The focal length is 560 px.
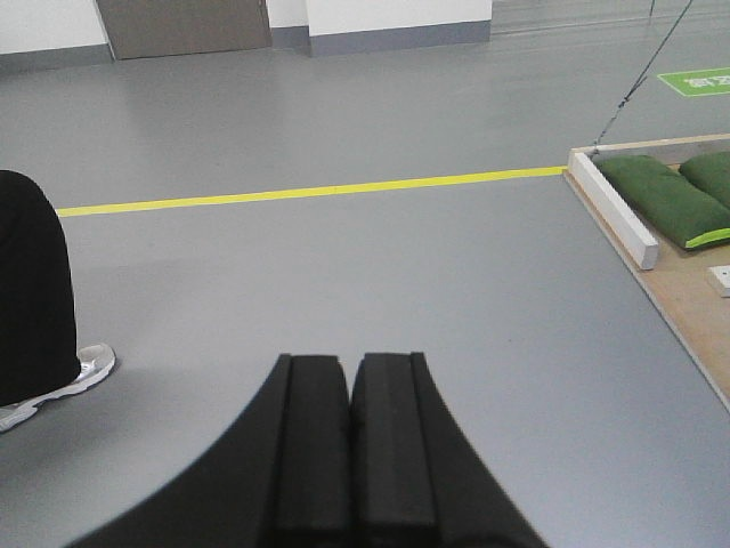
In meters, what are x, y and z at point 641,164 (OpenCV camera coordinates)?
(0.850, -0.249, 1.673)

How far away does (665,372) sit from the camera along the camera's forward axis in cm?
118.5

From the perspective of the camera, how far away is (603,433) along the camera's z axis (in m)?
1.084

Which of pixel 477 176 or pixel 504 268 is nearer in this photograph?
pixel 504 268

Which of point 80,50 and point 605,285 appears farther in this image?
point 80,50

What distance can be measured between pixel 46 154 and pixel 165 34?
1229mm

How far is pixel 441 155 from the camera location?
2042mm

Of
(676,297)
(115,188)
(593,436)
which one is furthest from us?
(115,188)

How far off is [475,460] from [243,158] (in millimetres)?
2140

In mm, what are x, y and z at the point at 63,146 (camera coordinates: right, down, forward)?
(-1220, -435, 2404)

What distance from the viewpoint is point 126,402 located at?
4.097 ft

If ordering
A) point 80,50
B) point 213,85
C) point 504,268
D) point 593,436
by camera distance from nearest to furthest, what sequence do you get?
point 593,436, point 504,268, point 213,85, point 80,50

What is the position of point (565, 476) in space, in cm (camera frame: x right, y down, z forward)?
(38.2, 40.7, 102.1)

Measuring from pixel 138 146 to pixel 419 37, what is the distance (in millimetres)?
1568

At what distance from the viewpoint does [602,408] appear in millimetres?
1127

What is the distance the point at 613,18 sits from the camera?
311.9 centimetres

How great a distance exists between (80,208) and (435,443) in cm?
209.3

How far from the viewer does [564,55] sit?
8.979 feet

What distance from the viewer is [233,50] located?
3272mm

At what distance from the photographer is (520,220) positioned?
1.669m

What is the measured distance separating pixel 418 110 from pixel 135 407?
1653 mm

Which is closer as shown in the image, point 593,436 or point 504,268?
point 593,436

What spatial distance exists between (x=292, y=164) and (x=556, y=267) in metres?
1.035
